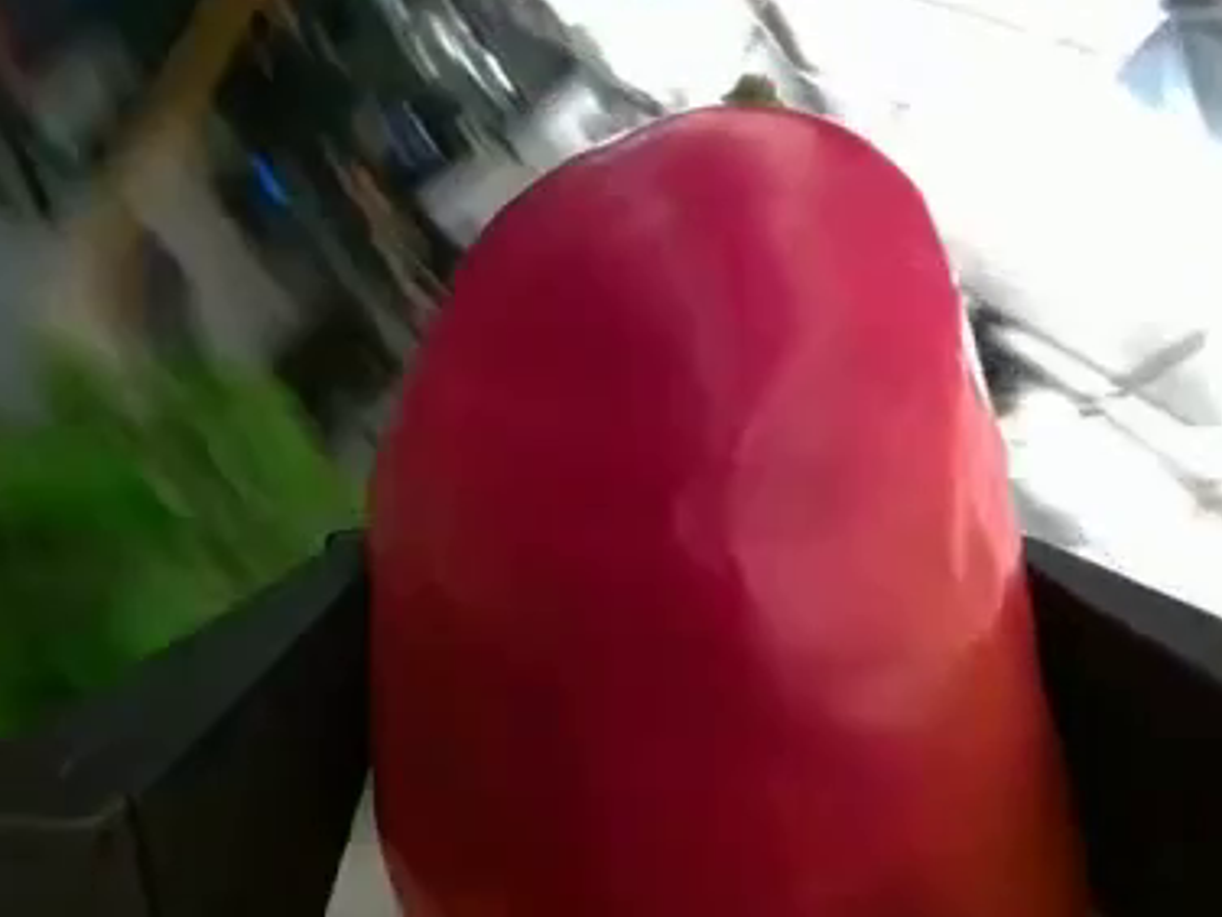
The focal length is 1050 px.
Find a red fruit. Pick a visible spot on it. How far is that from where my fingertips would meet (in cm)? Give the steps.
Where the fingertips would meet: at (706, 569), depth: about 10.9 cm
Red fruit: at (716, 749), depth: about 7.3 cm
Ahead = object depth - fingertip depth = 7.3 - 10.9 = -3.6 cm
Right of the fingertips: about -0.3 cm
Down from the fingertips: about 0.6 cm
Distance = sqrt(ahead^2 + right^2 + down^2) = sqrt((-3.6)^2 + (-0.3)^2 + 0.6^2) = 3.7 cm
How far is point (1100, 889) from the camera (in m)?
0.087
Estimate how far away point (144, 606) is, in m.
0.347
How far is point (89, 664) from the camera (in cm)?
34.4
